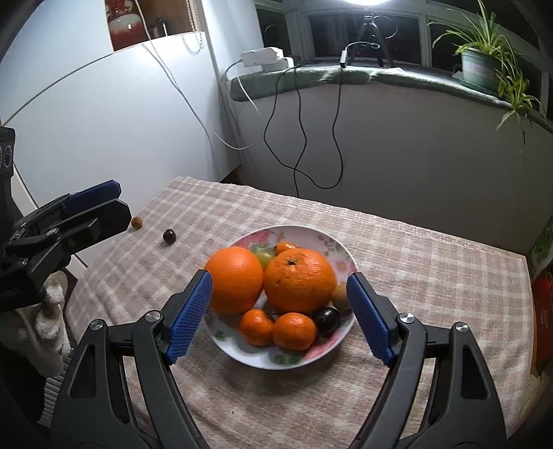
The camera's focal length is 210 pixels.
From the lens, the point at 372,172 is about 21.5 in away.
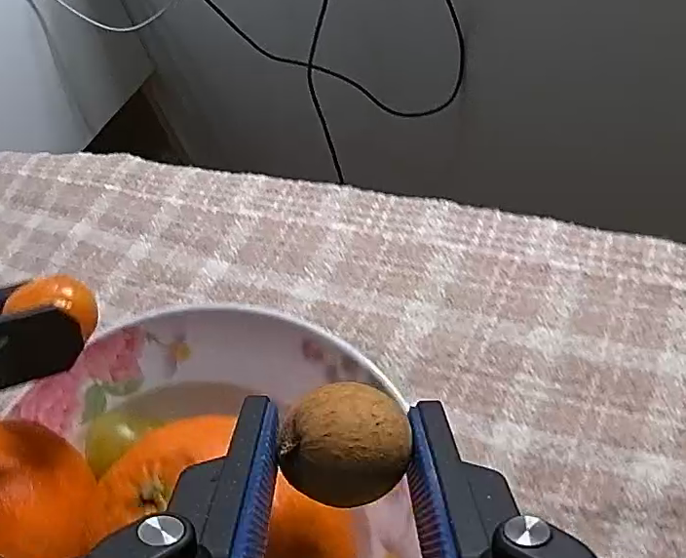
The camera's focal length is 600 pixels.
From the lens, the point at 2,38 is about 19.0 in away.
